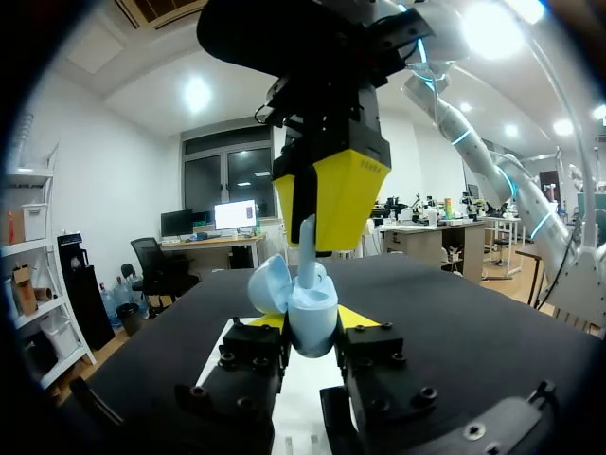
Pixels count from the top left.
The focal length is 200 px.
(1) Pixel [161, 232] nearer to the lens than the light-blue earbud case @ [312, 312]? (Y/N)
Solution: N.
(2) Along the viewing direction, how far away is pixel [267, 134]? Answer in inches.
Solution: 105.3 in.
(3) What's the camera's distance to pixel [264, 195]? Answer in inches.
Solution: 106.7 in.
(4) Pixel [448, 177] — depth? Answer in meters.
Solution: 2.665 m.
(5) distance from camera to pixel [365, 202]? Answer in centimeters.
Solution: 7.4 cm.
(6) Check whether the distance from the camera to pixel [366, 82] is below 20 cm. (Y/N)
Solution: Y.
